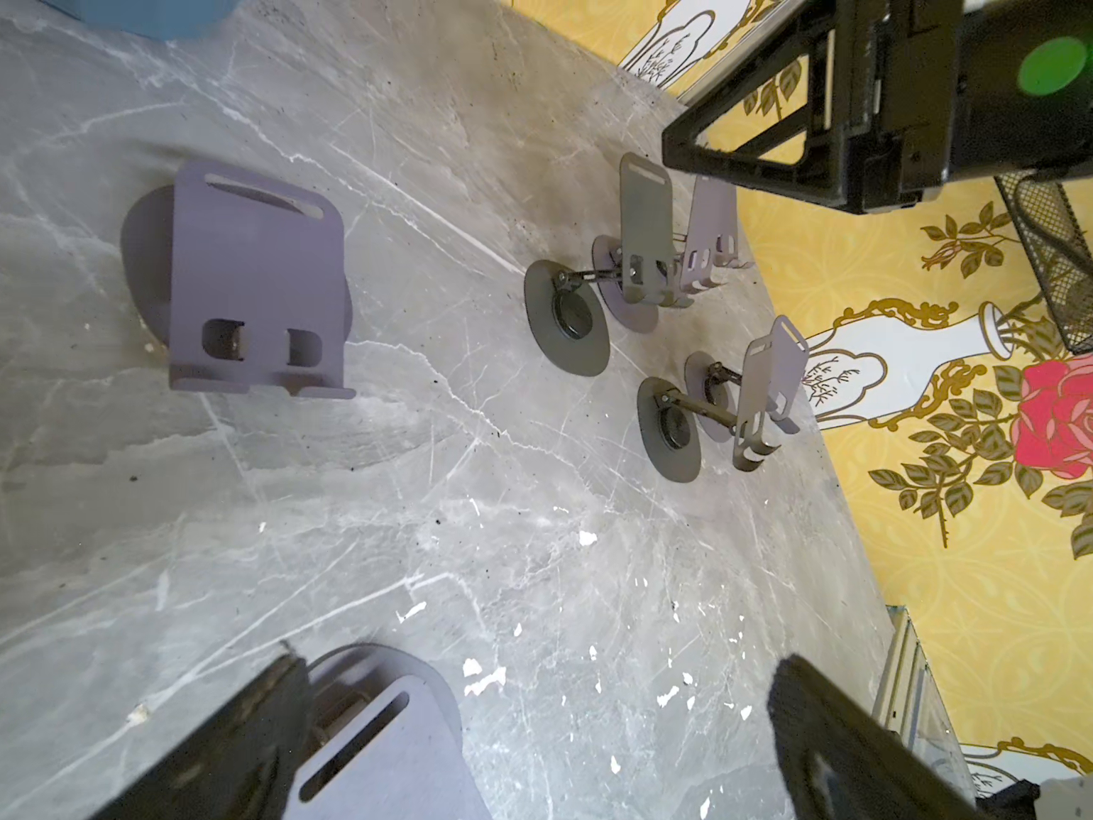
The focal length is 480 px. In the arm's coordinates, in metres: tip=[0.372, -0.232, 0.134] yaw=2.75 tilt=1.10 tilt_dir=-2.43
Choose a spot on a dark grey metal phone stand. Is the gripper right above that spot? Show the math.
Dark grey metal phone stand: at (664, 410)
Going straight down, the gripper lands at: (319, 673)
Offset right in the picture ≈ 0.234 m
Offset up in the picture ≈ 0.171 m
Picture right, in the arm's axes = (cos(yaw), sin(yaw)) = (cos(2.75), sin(2.75)) = (-0.924, 0.382)
Picture up, in the arm's axes = (-sin(yaw), cos(yaw)) = (-0.382, -0.924)
Move = offset right * picture right + offset up * picture up = 0.234 * (-0.924, 0.382) + 0.171 * (-0.382, -0.924) = (-0.282, -0.069) m
Target = tip + move = (0.372, -0.232) + (-0.282, -0.069) = (0.090, -0.301) m
Distance to move = sqrt((-0.282)^2 + (-0.069)^2) = 0.290 m
Lined up (within 0.02 m)? 0.290 >= 0.02, so no
